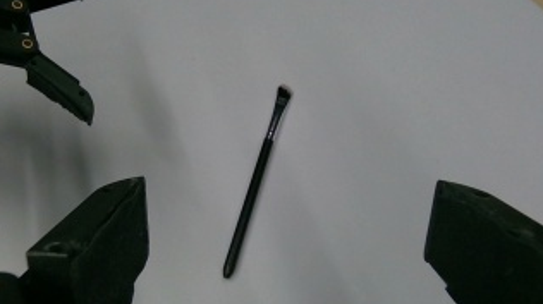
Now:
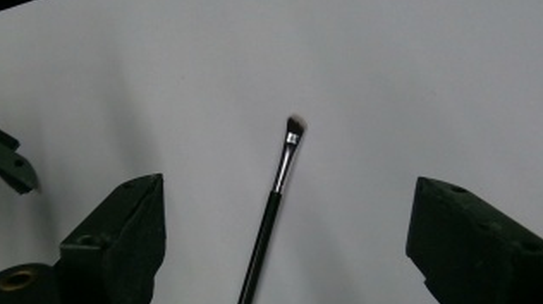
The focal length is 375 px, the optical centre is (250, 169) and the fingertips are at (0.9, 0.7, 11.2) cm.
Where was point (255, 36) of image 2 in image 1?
[251, 29]
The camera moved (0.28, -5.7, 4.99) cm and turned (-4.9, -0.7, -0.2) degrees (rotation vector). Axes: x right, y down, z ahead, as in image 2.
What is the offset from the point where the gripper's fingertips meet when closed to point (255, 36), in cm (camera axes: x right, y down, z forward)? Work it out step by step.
In image 1: (251, 29)
Lens distortion: small
With the camera's turn undone = (251, 29) rotated by (4.9, 0.7, 0.2) degrees = (256, -9)
Disparity in y = -9 - 36 = -45 px
Pixels from centre = -9 - 169 = -178 px
Depth = (focal length * move down - pixels from centre * move ahead) / disparity = (375 * (-5.7) - (-178) * 4.99) / (-45) = (-2137.5 - (-888.22)) / (-45) = -1249.28 / (-45) = 27.8 cm
Right of the camera = (x - centre x) * depth / focal length = (255 - 250) * 27.8 / 375 = 0.4 cm
Down from the camera = (y - centre y) * depth / focal length = (36 - 169) * 27.8 / 375 = -9.9 cm
From the fingertips = (right, down, depth) - fingertips = (0.4, -9.9, 27.8) - (0.9, 0.7, 11.2) = (-0.5, -10.6, 16.6) cm
If I closed now, would that point be between the fingertips? no
